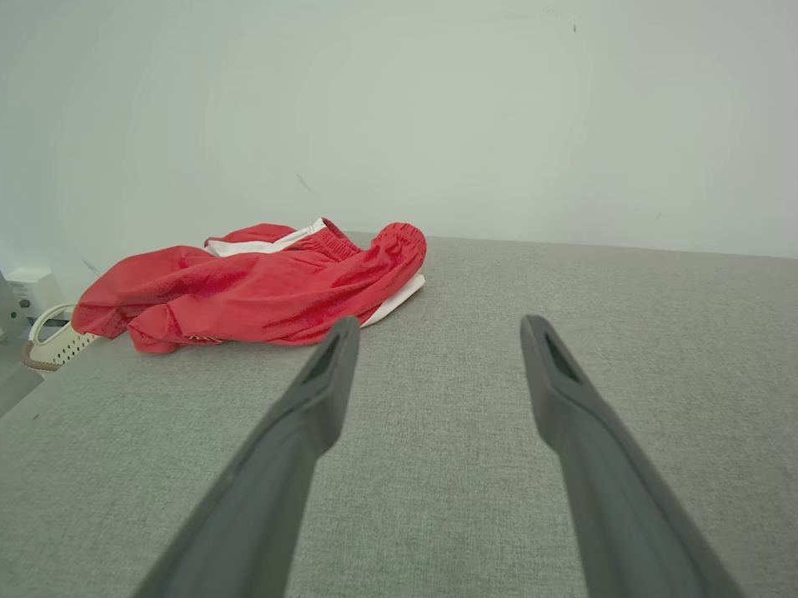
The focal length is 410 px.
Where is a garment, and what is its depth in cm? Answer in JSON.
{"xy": [265, 286], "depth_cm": 29.0}
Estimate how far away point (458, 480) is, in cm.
20.8
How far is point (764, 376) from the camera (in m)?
0.26
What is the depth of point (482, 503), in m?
0.20
